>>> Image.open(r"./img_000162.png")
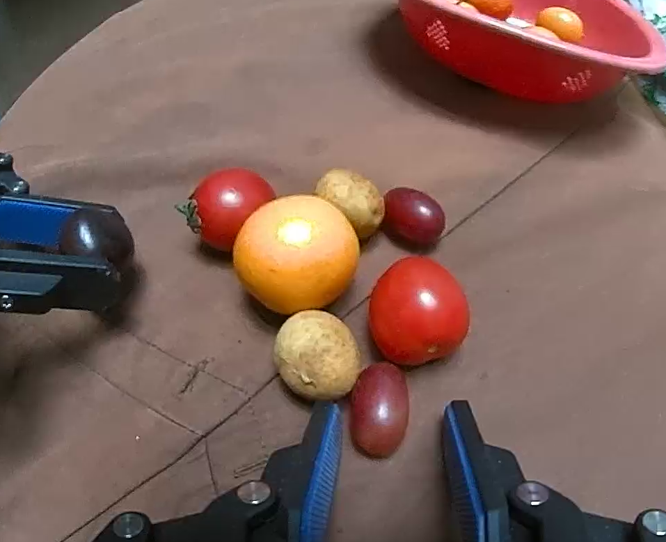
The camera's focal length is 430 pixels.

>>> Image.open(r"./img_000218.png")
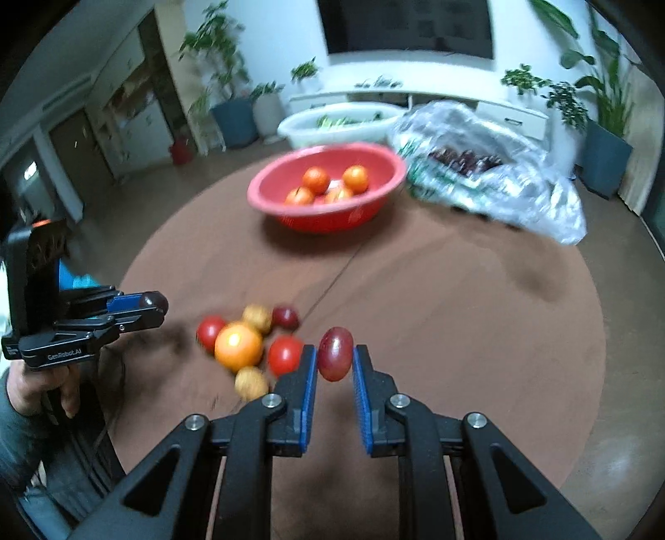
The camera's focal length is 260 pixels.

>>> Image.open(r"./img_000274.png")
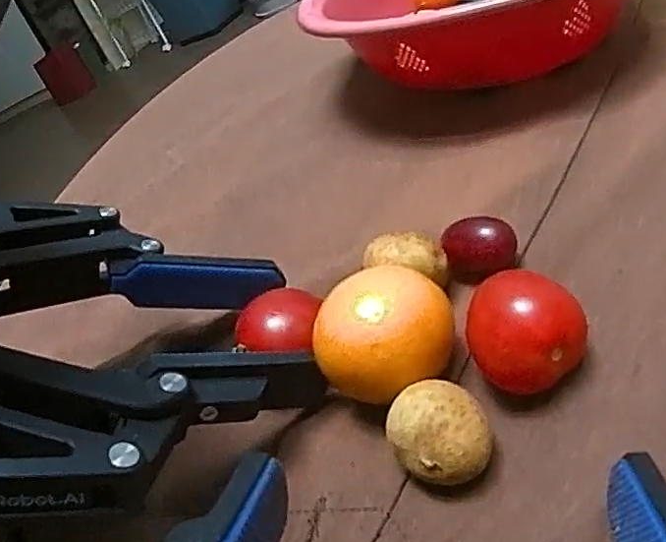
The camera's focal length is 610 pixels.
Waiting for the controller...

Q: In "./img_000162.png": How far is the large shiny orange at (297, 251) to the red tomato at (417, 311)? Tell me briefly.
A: Approximately 3.9 centimeters.
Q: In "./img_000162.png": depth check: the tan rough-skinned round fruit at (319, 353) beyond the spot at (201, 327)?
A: no
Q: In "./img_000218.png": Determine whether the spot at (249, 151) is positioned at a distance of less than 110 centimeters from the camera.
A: no
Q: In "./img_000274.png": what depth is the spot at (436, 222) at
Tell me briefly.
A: Looks like 22.3 centimeters.
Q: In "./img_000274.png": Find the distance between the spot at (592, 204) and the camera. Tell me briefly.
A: It's about 19.5 centimeters away.
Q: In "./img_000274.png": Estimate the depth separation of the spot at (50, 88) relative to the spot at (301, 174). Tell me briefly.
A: My estimate is 267.7 centimeters.
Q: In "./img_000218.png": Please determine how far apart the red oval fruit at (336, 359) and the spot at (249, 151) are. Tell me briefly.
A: Best guess: 251.4 centimeters.
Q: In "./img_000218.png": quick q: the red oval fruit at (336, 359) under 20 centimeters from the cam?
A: yes
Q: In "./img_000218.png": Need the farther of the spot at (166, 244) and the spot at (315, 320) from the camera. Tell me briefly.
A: The spot at (166, 244) sits farther back.
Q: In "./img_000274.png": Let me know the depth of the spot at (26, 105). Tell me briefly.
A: 350.1 centimeters, roughly.
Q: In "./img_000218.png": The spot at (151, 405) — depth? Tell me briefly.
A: 17.9 centimeters or so.
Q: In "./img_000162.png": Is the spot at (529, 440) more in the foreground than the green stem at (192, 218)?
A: yes
